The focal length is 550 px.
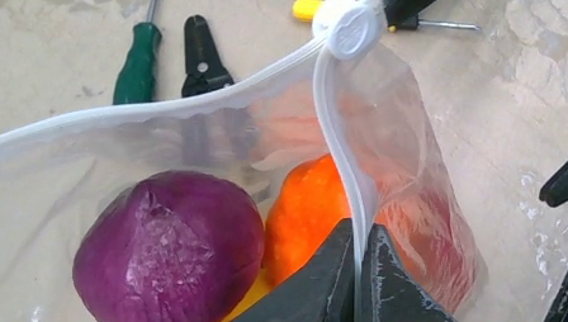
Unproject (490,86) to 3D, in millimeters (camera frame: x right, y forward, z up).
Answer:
(157, 397, 57)

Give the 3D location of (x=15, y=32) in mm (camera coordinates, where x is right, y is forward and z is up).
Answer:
(-208, 475, 102)

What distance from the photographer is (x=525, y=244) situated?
356 mm

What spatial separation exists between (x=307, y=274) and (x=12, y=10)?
46.0cm

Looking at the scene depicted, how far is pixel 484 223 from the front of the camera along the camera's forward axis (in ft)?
1.197

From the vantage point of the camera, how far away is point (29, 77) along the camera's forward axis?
1.501 feet

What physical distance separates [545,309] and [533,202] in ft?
0.242

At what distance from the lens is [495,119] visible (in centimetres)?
38.8

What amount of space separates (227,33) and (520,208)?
0.262 metres

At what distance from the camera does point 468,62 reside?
407 millimetres

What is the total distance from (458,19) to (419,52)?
0.149 feet

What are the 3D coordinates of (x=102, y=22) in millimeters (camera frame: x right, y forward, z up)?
(-142, 467, 111)

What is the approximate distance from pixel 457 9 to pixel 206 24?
20.0 centimetres

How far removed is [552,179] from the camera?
148 millimetres

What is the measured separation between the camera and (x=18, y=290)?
40.0cm

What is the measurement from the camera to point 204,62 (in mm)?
428

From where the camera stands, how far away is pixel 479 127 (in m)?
0.388
